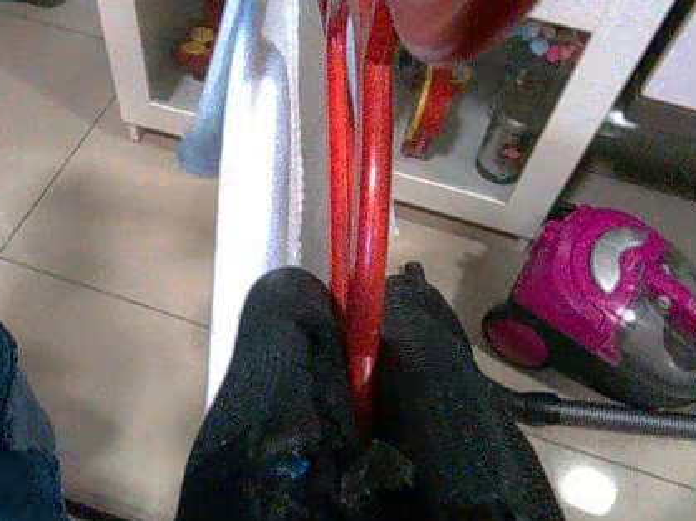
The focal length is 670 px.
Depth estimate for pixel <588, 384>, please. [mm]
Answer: 884 millimetres.
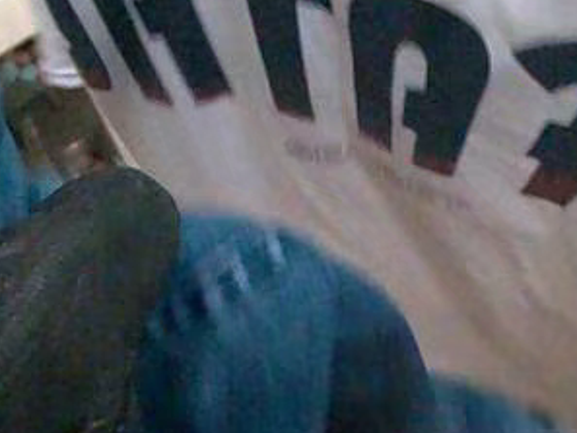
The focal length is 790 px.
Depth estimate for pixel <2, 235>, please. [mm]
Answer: 82 millimetres.
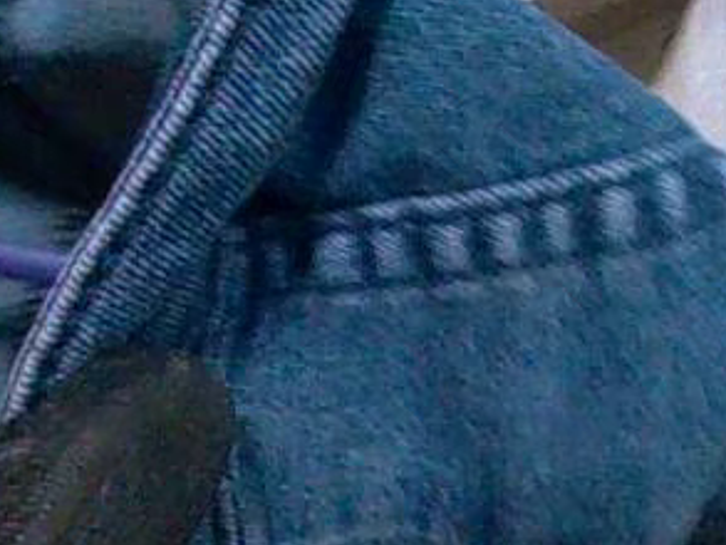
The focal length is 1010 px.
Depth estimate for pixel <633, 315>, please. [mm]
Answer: 131 millimetres.
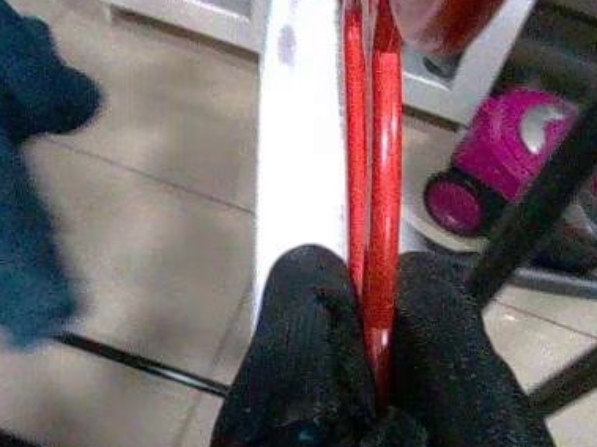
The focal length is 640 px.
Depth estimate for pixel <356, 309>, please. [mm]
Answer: 75 millimetres.
